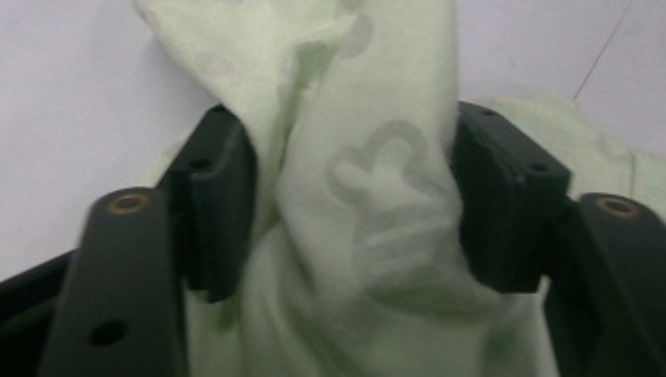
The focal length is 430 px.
Who's farther from the camera here, the spot at pixel (x=486, y=8) or the spot at pixel (x=416, y=157)? It would be the spot at pixel (x=486, y=8).
Who's farther from the camera here, the spot at pixel (x=643, y=133) or the spot at pixel (x=144, y=266)? It would be the spot at pixel (x=643, y=133).
Who's farther from the camera here, the spot at pixel (x=98, y=94) or the spot at pixel (x=543, y=252)? It would be the spot at pixel (x=98, y=94).
Distance of the spot at pixel (x=84, y=201) from camera < 20 cm? yep
What is the direct line distance between the spot at pixel (x=416, y=157) and the spot at pixel (x=98, y=94)? Approximately 9.5 cm.
